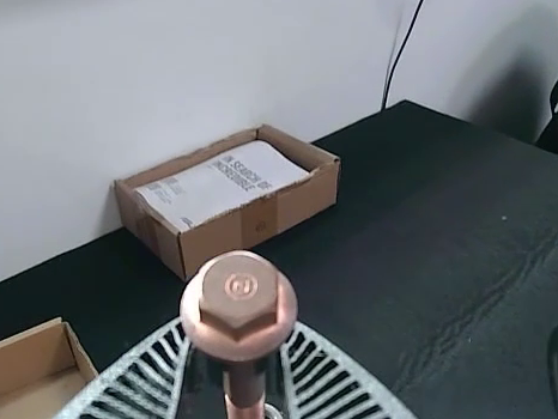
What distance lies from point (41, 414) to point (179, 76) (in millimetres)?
302

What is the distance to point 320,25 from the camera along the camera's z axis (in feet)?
1.93

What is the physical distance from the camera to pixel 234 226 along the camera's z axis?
462mm

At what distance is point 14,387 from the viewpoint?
1.132ft

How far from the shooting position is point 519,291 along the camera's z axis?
446 mm

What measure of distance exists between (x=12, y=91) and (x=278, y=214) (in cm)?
23.3

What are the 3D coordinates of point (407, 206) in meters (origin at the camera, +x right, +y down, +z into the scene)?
(0.129, -0.003, 0.545)

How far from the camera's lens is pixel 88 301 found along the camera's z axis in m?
0.42

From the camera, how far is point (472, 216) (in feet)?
1.75

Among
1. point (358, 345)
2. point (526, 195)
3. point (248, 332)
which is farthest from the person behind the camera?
point (526, 195)

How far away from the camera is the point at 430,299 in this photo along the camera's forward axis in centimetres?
43.3

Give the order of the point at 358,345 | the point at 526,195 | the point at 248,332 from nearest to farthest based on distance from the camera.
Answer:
the point at 248,332
the point at 358,345
the point at 526,195

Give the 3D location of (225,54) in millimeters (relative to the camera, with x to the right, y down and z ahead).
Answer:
(-50, -146, 521)

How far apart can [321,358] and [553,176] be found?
58.8 cm

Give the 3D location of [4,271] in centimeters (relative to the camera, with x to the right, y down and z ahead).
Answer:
(-22.9, 5.2, 45.6)

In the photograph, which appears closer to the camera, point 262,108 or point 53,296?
point 53,296

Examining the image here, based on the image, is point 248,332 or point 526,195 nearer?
point 248,332

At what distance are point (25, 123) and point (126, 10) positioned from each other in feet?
0.39

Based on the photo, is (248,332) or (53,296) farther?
(53,296)

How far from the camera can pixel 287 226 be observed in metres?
0.51

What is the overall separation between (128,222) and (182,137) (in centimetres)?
9.8

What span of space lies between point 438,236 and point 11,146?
1.218 feet

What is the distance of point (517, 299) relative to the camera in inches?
17.29
